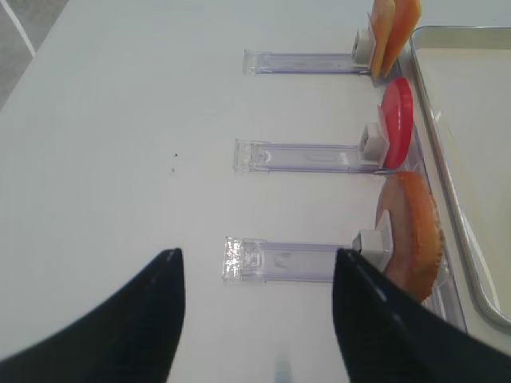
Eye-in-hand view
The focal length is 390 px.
If you crop this photo from the top edge downward, is the red tomato slice seen at (398,100) the last of the two to be cut away, compared with the cheese slice seen at (407,20)? Format: JSON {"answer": "yes"}
If I push the red tomato slice seen at (398,100) from its right side, will it move away from the centre or toward the centre of the photo? Format: JSON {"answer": "toward the centre"}
